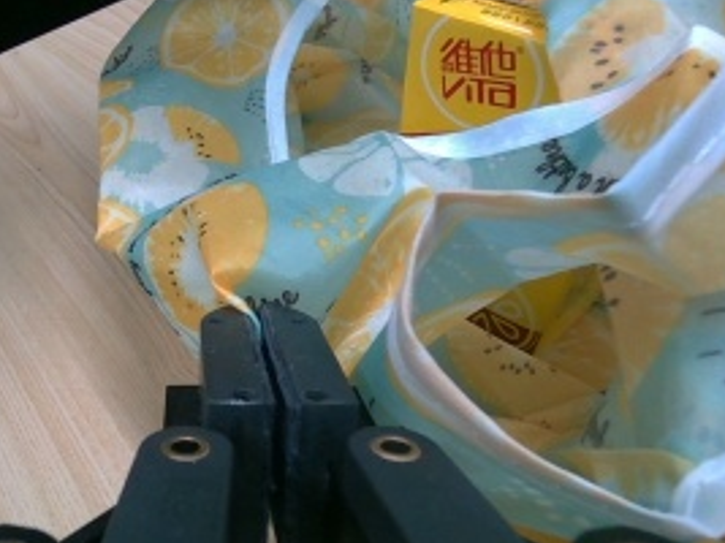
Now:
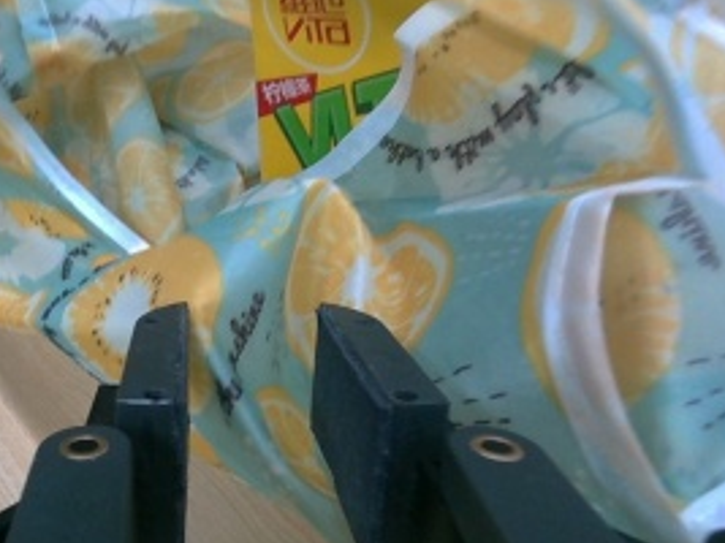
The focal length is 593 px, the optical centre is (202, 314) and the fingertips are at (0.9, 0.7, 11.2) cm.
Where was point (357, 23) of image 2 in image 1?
[527, 88]
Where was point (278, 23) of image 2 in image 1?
[435, 79]
